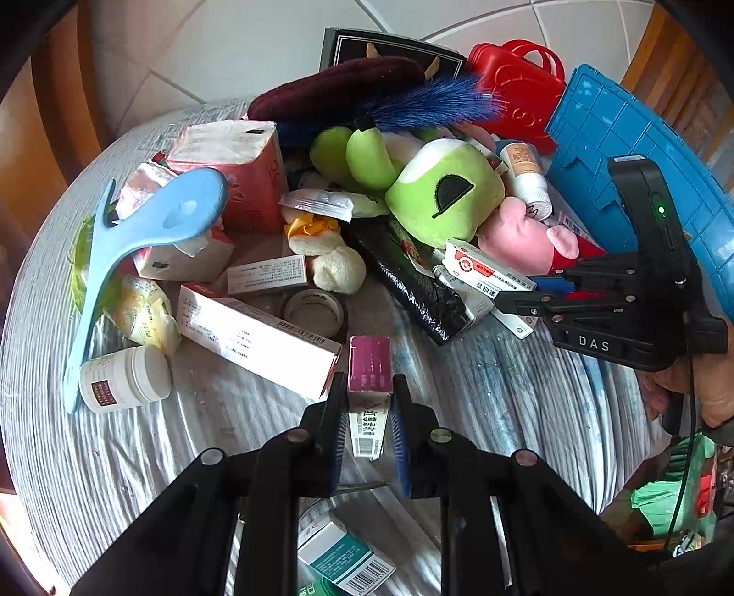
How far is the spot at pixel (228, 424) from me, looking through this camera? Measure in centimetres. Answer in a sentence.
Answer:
Looking through the camera, the spot at pixel (228, 424) is about 17.1 centimetres away.
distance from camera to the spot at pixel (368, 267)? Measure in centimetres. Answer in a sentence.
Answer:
Seen from the camera, the spot at pixel (368, 267) lies at a depth of 25.8 centimetres.
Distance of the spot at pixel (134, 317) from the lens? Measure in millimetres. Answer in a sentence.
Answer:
The z-distance from the camera to the spot at pixel (134, 317) is 168 millimetres.
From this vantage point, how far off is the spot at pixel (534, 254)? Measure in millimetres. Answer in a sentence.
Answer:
Relative to the camera, the spot at pixel (534, 254) sits at a depth of 246 millimetres.
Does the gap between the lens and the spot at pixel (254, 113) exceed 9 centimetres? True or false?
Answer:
True
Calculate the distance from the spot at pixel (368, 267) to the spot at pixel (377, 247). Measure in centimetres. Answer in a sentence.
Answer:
distance from the spot at pixel (368, 267) to the spot at pixel (377, 247) is roughly 2.0 centimetres
